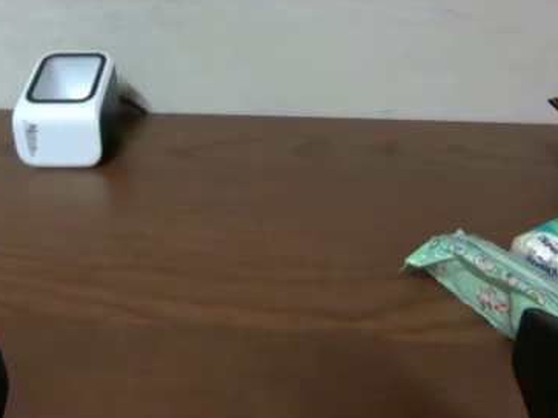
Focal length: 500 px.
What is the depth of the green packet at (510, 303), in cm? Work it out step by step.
Real size ≈ 4.4 cm
Edges: (495, 328), (532, 268)
Size in pixels = √((532 - 495)² + (328 - 268)²) = 70 px
Distance from the camera = focal length × real size / size in pixels = 500 × 4.4 / 70 = 31.4 cm
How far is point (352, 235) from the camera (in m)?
0.400
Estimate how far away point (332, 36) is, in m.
0.552
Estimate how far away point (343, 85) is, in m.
0.578
